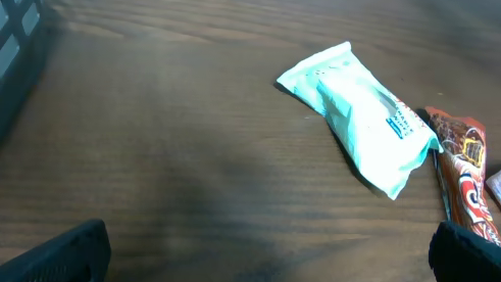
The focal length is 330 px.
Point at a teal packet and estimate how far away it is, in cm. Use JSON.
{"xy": [386, 136], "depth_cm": 22.9}
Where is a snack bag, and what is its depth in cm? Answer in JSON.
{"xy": [461, 131], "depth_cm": 25.4}
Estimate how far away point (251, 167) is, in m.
0.23
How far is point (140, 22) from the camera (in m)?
0.29
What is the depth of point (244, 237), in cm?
20.1
